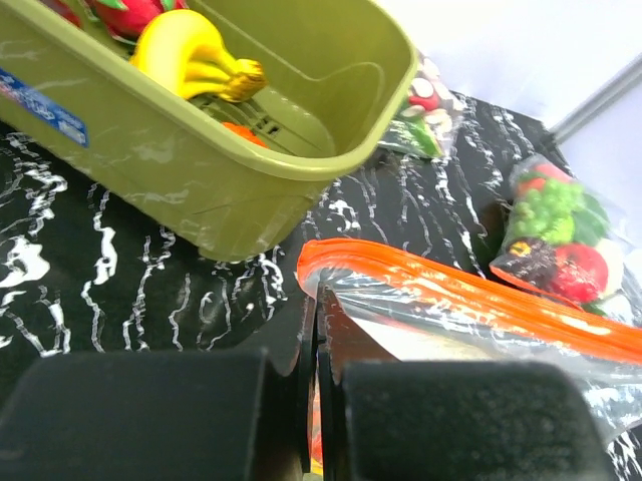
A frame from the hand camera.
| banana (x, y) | (x=191, y=55) |
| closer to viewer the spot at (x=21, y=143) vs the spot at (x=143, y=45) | spot at (x=143, y=45) |
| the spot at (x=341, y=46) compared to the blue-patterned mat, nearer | No blue-patterned mat in this image. |
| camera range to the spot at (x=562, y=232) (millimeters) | 514 |
